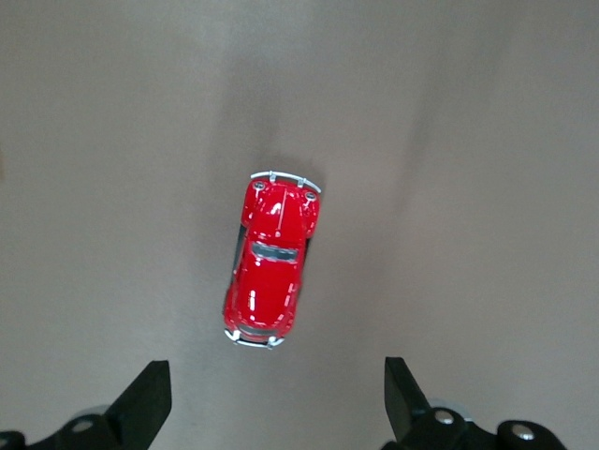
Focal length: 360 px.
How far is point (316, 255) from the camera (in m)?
0.246
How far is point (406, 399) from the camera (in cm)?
11.6
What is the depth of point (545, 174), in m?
0.246
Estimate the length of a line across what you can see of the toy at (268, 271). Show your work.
Real span ≈ 11.6 cm
Edge pixels: (253, 346), (288, 173)
Span in pixels = √((288 − 253)² + (346 − 173)²) = 177 px
